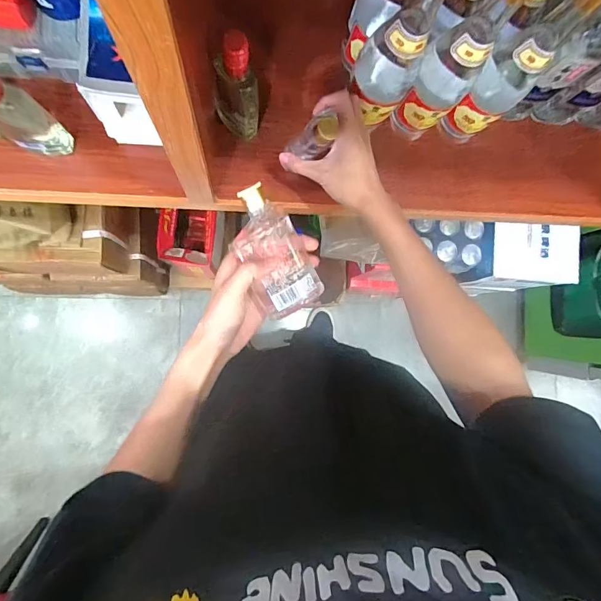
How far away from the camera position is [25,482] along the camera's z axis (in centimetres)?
153.0

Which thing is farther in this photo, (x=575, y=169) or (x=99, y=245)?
(x=99, y=245)

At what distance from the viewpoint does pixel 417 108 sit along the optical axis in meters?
0.535

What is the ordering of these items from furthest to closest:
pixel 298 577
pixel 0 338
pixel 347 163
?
pixel 0 338 → pixel 347 163 → pixel 298 577

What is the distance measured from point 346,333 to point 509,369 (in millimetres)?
1263

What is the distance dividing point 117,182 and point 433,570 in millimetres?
588

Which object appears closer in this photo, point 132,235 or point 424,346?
point 424,346

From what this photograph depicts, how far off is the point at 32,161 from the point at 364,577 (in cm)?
61.6

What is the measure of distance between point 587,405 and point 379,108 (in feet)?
5.806

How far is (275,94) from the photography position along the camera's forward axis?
62.1 centimetres

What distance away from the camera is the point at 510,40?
0.490 meters

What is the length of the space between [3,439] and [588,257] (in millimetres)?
2127

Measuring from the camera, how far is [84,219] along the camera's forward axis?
84.4 cm

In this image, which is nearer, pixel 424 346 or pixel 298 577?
pixel 298 577

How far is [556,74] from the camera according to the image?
0.498 meters

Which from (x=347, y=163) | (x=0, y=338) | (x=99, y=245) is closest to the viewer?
(x=347, y=163)

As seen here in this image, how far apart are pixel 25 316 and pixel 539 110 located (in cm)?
167.6

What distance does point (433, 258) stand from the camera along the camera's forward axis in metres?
0.453

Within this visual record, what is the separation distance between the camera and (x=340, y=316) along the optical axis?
5.454ft

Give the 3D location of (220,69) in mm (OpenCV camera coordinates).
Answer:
(-87, -255, 456)

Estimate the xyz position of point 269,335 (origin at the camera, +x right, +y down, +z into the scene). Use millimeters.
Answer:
(-118, 139, 1588)

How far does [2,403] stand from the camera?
1455 millimetres

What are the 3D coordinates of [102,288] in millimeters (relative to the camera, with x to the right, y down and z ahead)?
(-632, -37, 1316)
